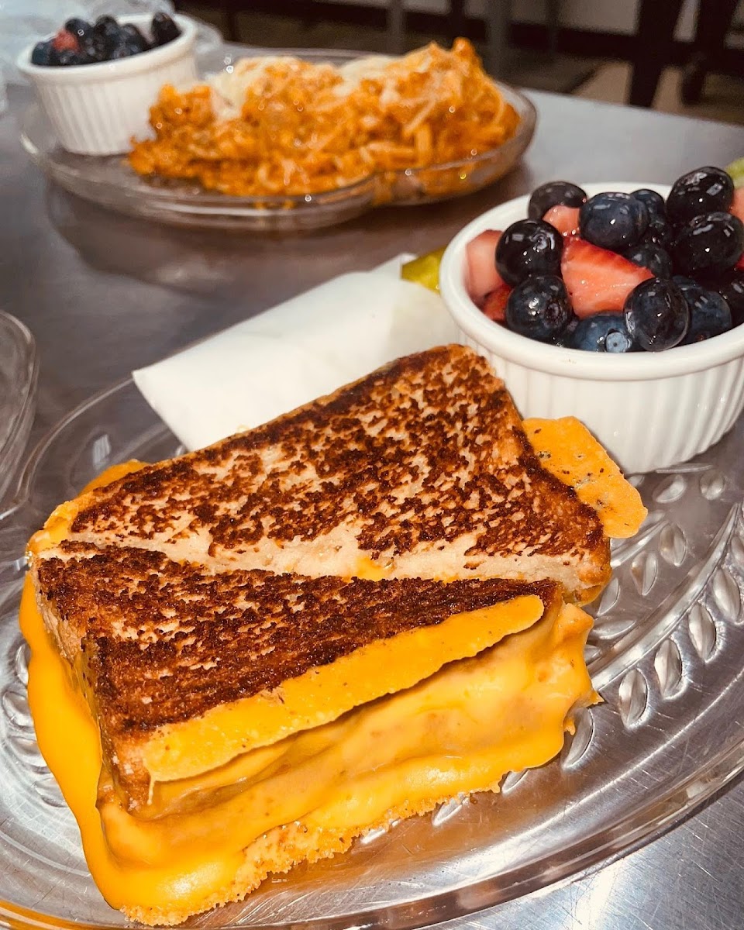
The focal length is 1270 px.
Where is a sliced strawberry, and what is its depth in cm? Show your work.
Pixel: (597, 277)
Edge pixels: (561, 261), (631, 290)
Apparent span = sqrt((631 - 561)^2 + (290 - 261)^2) = 76 px
Real span ≈ 2.2 cm
Distance = focal length * real span / apparent span = 1270 * 2.2 / 76 = 36.8 cm
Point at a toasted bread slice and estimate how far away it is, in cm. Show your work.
Pixel: (364, 489)
Edge pixels: (57, 508), (564, 484)
Apparent span = sqrt((564 - 57)^2 + (508 - 484)^2) = 508 px
Real span ≈ 13.8 cm
Distance = focal length * real span / apparent span = 1270 * 13.8 / 508 = 34.5 cm
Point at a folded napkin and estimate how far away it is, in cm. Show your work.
Pixel: (294, 353)
Edge pixels: (155, 409), (437, 294)
Apparent span = sqrt((437 - 155)^2 + (409 - 294)^2) = 305 px
Real span ≈ 9.8 cm
Distance = focal length * real span / apparent span = 1270 * 9.8 / 305 = 40.8 cm
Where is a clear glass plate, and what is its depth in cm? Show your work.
Pixel: (266, 212)
Edge pixels: (54, 178), (515, 163)
Apparent span = sqrt((515 - 54)^2 + (178 - 163)^2) = 461 px
Real span ≈ 19.2 cm
Distance = focal length * real span / apparent span = 1270 * 19.2 / 461 = 52.9 cm
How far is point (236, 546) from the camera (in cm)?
33.6
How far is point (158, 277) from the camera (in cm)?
51.4
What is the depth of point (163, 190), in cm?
53.8
